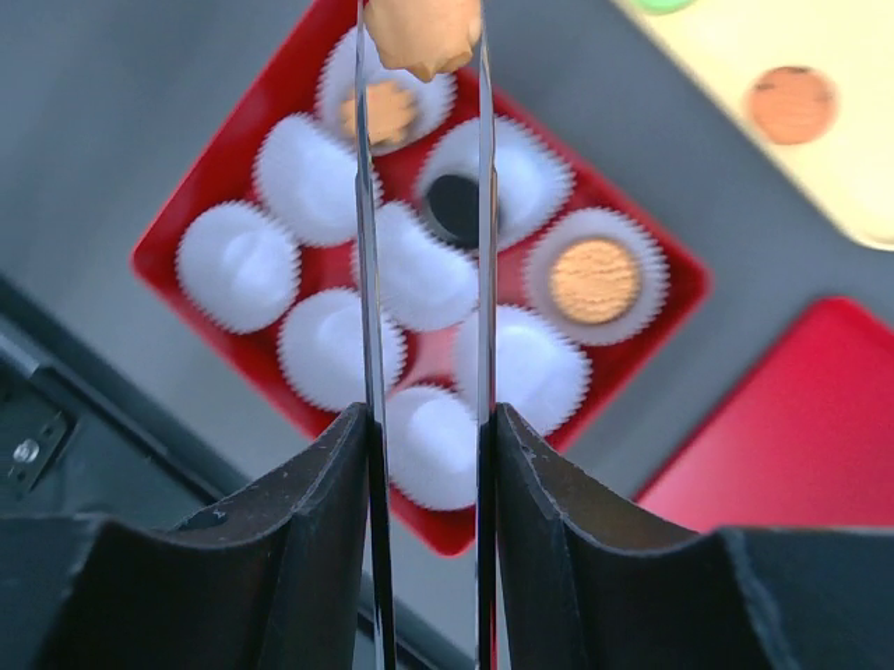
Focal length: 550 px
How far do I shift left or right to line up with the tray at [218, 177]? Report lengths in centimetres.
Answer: 12.6 centimetres left
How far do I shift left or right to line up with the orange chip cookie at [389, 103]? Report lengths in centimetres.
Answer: 2.9 centimetres left
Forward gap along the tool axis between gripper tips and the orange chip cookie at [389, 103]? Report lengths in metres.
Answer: 0.226 metres
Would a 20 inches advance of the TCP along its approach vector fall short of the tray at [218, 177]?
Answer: nope
